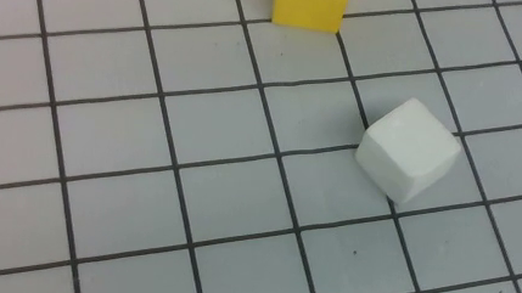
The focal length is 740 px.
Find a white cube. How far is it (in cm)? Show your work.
Location: (408, 151)
Edge pixels: (373, 180), (440, 121)
Size in the image = √((440 - 373)² + (180 - 121)²) = 89 px
Real size ≈ 4.4 cm
Depth = focal length × real size / size in the image = 740 × 4.4 / 89 = 36.6 cm
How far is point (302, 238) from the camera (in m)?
0.361
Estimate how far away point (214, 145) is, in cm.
37.6
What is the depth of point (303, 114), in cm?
39.5
